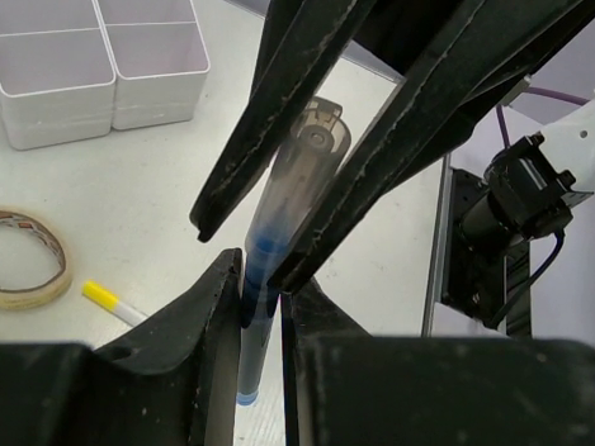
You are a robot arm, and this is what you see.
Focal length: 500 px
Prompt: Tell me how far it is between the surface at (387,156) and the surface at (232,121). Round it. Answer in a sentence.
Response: Going straight from the surface at (387,156) to the surface at (232,121) covers 49 centimeters.

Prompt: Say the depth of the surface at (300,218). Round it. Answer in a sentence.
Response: The surface at (300,218) is at a depth of 10 centimeters.

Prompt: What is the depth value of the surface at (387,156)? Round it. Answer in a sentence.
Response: The camera's distance to the surface at (387,156) comes out to 9 centimeters.

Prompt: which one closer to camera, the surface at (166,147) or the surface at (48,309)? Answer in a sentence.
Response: Weighing the surface at (166,147) against the surface at (48,309) for camera distance, the nearer is the surface at (48,309).

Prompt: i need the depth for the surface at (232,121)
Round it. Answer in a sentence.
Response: The scene depth at the surface at (232,121) is 56 centimeters.

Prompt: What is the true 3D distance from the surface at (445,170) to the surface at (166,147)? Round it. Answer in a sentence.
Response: distance from the surface at (445,170) to the surface at (166,147) is roughly 35 centimeters

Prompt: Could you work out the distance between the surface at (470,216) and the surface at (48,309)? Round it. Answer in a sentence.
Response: The vector from the surface at (470,216) to the surface at (48,309) has a length of 43 centimeters.

